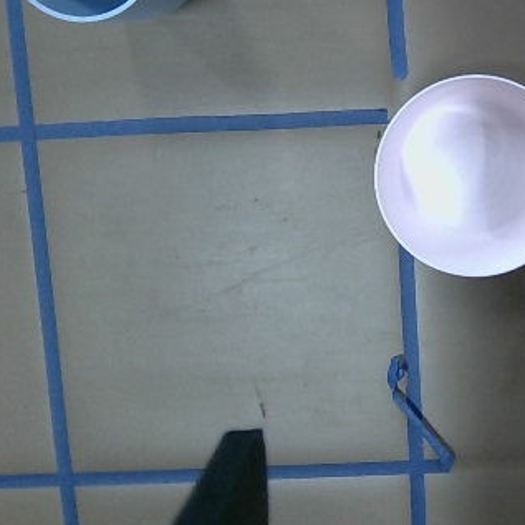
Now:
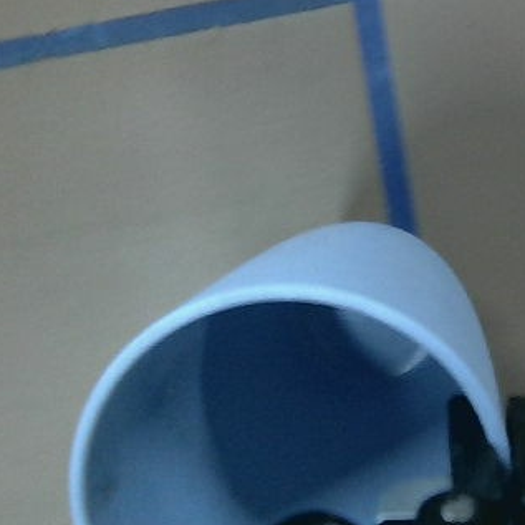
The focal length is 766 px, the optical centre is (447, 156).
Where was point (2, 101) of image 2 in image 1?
out of view
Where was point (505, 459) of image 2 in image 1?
on the gripper
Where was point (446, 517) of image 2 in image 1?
on the gripper
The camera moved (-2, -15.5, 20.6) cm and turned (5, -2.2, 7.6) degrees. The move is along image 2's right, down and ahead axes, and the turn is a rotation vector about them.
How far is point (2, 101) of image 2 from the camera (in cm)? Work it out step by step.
Same point in image 1: out of view, so can't triangulate
Depth by eye ≈ 27.8 cm
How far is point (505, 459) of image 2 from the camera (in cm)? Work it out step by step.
Same point in image 1: it moves with the camera, so can't triangulate
Depth by eye ≈ 13.3 cm
